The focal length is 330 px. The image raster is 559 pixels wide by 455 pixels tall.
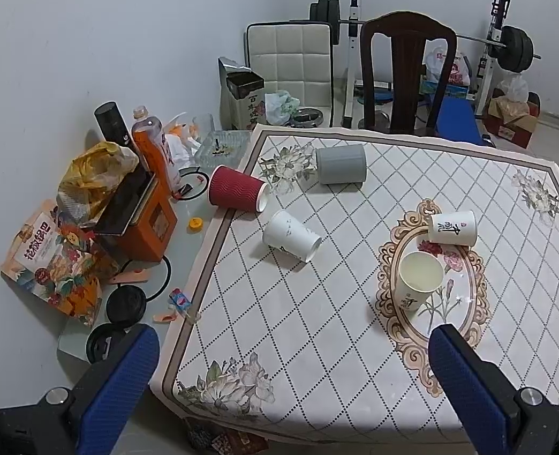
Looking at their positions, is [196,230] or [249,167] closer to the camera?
[196,230]

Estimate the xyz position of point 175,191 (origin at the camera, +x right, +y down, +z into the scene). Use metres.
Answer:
(-0.247, -0.087, 0.756)

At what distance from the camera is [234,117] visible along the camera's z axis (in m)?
1.309

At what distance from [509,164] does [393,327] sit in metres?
0.599

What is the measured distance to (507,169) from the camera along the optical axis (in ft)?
2.350

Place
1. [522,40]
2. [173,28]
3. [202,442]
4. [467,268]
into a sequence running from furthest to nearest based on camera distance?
1. [522,40]
2. [173,28]
3. [202,442]
4. [467,268]

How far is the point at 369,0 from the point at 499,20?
927 mm

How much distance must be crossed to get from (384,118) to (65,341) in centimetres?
176.1

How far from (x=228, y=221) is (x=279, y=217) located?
0.146 metres

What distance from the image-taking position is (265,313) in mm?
544

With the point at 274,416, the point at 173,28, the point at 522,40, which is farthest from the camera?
the point at 522,40

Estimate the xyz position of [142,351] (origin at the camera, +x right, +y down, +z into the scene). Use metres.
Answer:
(-0.047, 0.042, 0.098)

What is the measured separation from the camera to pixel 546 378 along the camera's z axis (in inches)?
15.10

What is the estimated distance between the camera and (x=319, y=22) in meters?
1.303

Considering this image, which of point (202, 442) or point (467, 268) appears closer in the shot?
point (467, 268)

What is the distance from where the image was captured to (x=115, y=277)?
61.9cm

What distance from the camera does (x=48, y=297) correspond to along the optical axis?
480 mm

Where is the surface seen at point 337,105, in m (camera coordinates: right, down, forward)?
(0.423, -0.906, 2.308)

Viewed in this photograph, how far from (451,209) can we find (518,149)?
6.203ft

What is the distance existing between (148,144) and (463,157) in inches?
30.21

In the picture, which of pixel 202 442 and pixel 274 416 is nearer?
pixel 274 416

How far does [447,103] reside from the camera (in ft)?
5.892

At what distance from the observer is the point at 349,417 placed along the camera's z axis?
416mm
